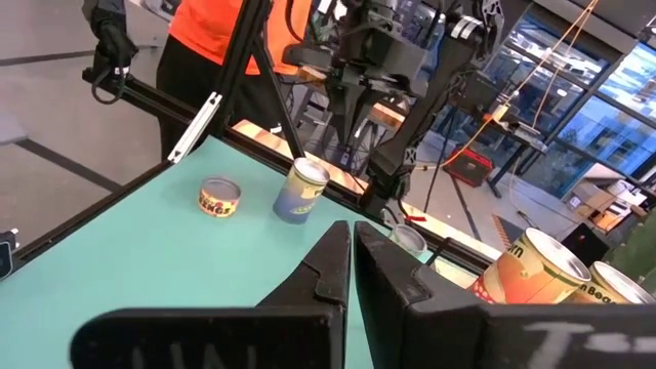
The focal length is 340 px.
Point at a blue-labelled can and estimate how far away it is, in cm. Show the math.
Pixel: (309, 177)
Edges: (287, 222), (315, 162)
Span in the image = √((315 - 287)² + (222 - 162)²) = 66 px
Actual span ≈ 11.4 cm
Depth = focal length · actual span / span in the image = 340 · 11.4 / 66 = 58.7 cm
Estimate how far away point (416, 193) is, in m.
3.189
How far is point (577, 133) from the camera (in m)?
4.181
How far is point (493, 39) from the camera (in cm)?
51.5
